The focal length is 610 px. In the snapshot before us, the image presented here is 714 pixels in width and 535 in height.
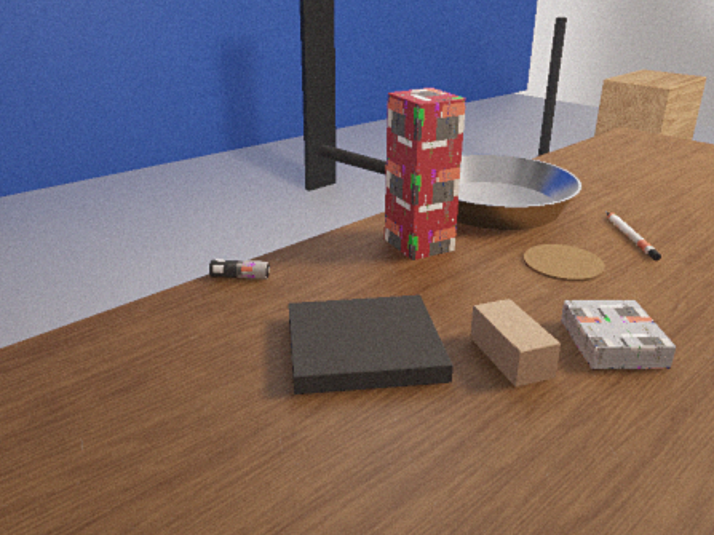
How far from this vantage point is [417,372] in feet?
1.808

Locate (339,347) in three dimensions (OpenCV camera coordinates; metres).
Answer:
(-0.017, 0.074, 0.574)

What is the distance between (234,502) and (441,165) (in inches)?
17.91

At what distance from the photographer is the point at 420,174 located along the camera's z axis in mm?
726

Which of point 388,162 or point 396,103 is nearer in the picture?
point 396,103

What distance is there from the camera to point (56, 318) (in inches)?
86.09

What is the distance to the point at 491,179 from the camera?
1028 mm

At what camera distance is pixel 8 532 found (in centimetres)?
41.5

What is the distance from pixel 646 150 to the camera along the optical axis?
1205 millimetres

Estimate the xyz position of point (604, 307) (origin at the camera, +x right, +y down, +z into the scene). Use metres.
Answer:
(0.251, 0.040, 0.631)

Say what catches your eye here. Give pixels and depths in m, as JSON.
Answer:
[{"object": "coaster", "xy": [564, 262], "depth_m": 0.766}, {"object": "pan", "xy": [494, 187], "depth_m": 1.006}, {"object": "battery", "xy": [240, 269], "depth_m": 0.720}, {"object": "box", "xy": [424, 171], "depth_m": 0.726}]

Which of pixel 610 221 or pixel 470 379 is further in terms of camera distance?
pixel 610 221

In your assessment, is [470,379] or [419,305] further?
[419,305]

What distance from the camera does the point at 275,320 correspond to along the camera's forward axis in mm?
651

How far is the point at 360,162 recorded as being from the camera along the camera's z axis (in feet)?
3.167

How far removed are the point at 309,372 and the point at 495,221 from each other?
42.1cm

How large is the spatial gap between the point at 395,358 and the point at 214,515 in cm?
20.6

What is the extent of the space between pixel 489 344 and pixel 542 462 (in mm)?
134
